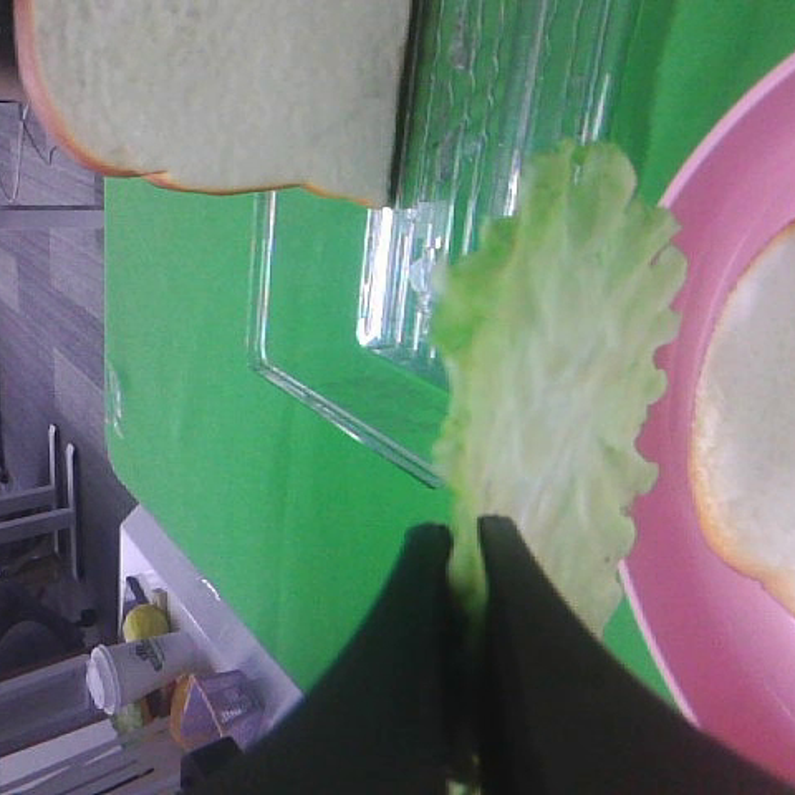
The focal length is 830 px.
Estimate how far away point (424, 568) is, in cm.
10.1
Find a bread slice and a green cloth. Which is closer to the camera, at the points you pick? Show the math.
Bread slice: pixel (192, 95), depth ≈ 27.0 cm
Green cloth: pixel (292, 517), depth ≈ 43.2 cm
Comparison: 27.0 < 43.2
Closer: bread slice
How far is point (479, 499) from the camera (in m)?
0.116
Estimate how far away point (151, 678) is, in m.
1.073
